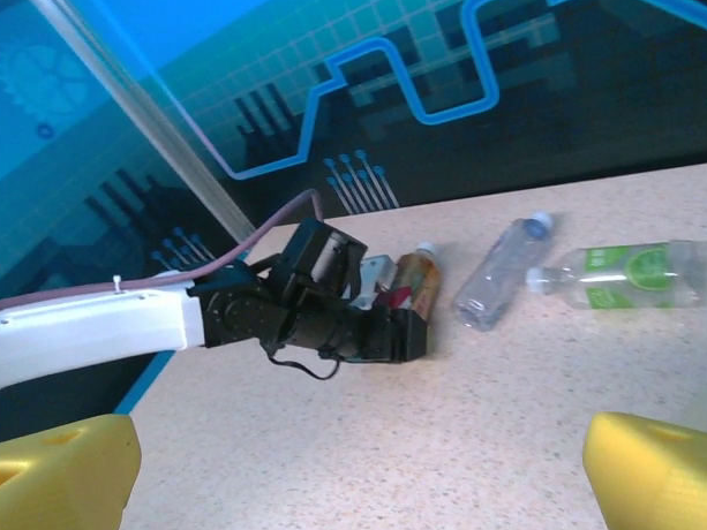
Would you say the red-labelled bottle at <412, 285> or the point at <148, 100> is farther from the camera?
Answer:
the point at <148, 100>
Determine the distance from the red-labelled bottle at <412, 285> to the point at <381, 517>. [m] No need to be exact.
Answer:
0.26 meters
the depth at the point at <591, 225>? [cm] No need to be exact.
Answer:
59 centimeters
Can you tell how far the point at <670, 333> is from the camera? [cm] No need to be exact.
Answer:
43 centimeters
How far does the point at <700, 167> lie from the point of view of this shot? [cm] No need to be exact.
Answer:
56 centimeters
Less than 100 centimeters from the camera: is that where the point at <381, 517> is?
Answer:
yes
